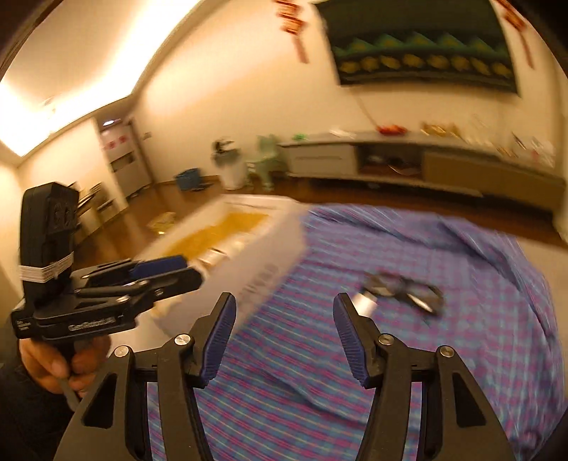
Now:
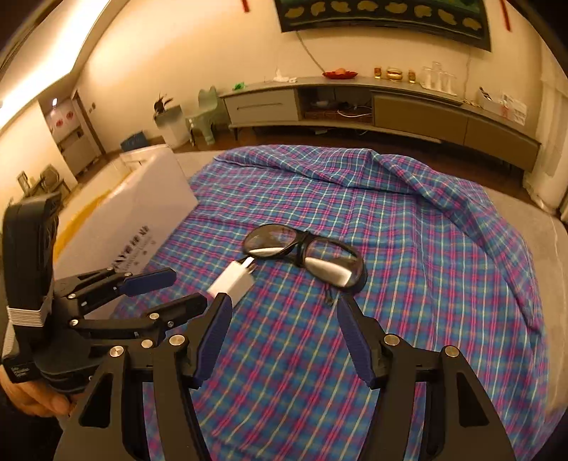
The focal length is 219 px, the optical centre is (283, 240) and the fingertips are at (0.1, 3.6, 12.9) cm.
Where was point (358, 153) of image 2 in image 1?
[429, 217]
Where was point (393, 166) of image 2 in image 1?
[455, 229]
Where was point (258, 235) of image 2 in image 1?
[371, 279]
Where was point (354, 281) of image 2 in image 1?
[437, 309]
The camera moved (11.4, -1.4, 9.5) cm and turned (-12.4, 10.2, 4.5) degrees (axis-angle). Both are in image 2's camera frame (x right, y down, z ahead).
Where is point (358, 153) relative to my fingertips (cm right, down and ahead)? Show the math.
Same point in image 1: (429, 217)
Lens distortion: too large to triangulate
Estimated depth ≈ 28.9 cm
Right of the camera ≈ 11.1 cm
Down from the camera ≈ -12.7 cm
From the fingertips = (right, down, depth) - fingertips = (11.1, -12.7, 28.9) - (0.1, 3.6, 12.9) = (11.0, -16.3, 16.0) cm
Between the fingers? no
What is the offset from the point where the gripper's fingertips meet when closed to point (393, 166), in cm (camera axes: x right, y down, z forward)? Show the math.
Same point in image 1: (455, 229)
Lens distortion: too large to triangulate
Estimated depth ≈ 26.0 cm
Right of the camera ≈ 15.1 cm
Down from the camera ≈ -10.0 cm
From the fingertips = (right, down, depth) - fingertips = (15.1, -10.0, 26.0) - (0.1, 3.6, 12.9) = (15.0, -13.6, 13.1) cm
Between the fingers? no
